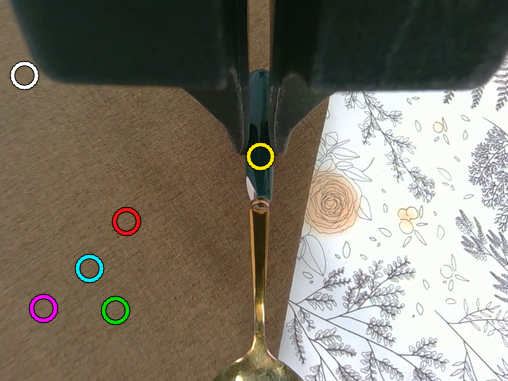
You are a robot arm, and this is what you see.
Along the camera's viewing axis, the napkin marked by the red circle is 18 centimeters out.
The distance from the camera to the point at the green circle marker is 18 centimeters.
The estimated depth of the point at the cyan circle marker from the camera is 18 centimeters.
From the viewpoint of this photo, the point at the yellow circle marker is 14 centimeters away.
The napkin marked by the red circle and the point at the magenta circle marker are 7 centimeters apart.
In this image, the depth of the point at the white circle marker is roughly 20 centimeters.
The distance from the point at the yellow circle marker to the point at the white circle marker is 17 centimeters.
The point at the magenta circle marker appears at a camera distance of 17 centimeters.
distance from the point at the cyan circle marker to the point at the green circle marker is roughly 3 centimeters
